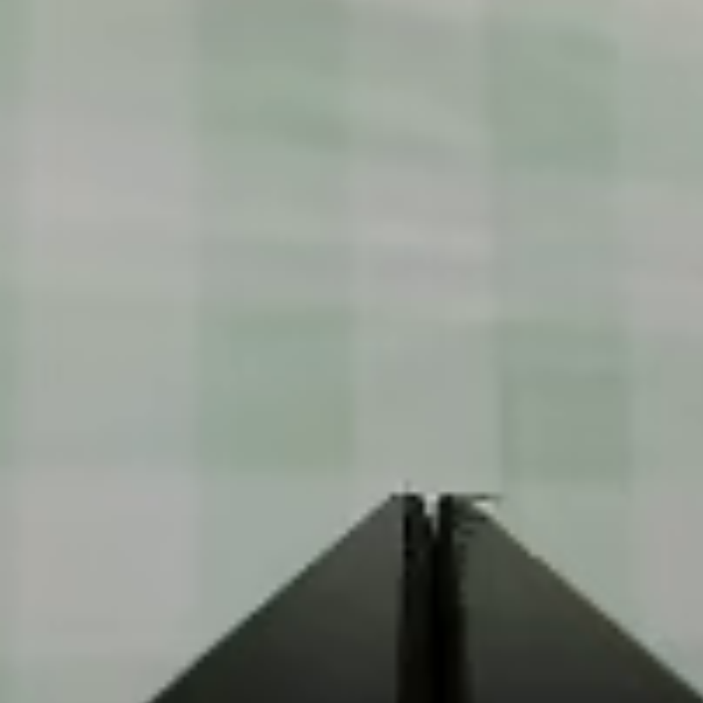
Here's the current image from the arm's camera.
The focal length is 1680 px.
Q: Estimate the camera's range to point (3, 699). [inches] Digits only.
A: 13.3
Q: I'd like to know the distance between point (135, 149) and point (3, 699). [inches] Digits only.
A: 4.7
Q: What is the distance between point (288, 10) and point (615, 114), measured point to point? [inches] Digits only.
A: 3.6
Q: In this picture, how far from the camera is point (657, 302)? [inches] Digits only.
A: 16.5
Q: I want to know how far point (135, 149) is from the camera. [inches] Digits only.
A: 14.4
